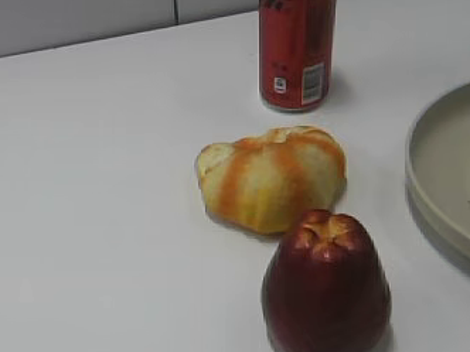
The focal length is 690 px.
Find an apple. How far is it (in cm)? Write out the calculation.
Location: (324, 294)
Edges: (262, 289), (388, 289)
Apparent size = 388 − 262 = 126 px
Real size ≈ 6.4 cm
Distance from the camera = focal length × real size ÷ apparent size = 690 × 6.4 ÷ 126 = 35.0 cm
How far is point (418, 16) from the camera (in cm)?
62.7
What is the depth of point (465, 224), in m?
0.436
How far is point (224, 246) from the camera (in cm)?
45.7
